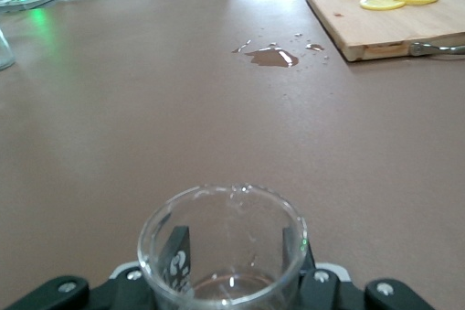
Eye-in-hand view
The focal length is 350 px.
the cup at column 222, row 250 offset left or right = left: 0.6 centimeters
